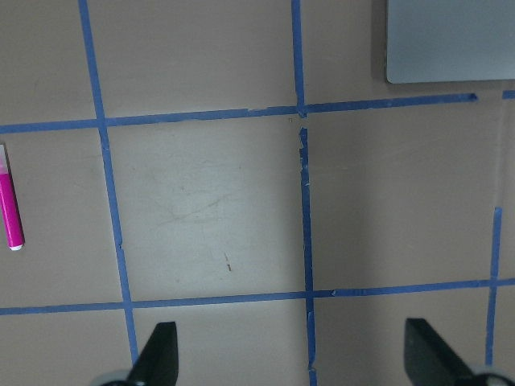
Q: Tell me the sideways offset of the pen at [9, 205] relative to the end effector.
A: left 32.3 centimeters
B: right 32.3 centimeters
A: A
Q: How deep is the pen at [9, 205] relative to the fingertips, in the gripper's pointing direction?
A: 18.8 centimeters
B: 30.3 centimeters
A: B
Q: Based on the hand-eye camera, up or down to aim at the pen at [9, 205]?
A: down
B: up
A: B
